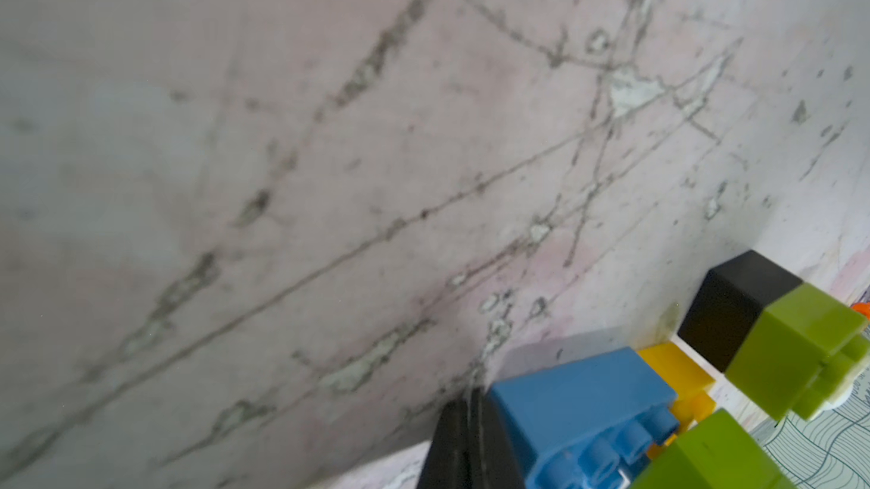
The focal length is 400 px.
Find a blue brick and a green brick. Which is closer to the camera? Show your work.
Blue brick: pixel (585, 411), depth ≈ 10.0 cm
Green brick: pixel (804, 344), depth ≈ 12.1 cm
Comparison: 10.0 < 12.1
Closer: blue brick
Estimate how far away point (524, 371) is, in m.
0.105
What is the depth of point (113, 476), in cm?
5.5
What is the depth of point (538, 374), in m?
0.106
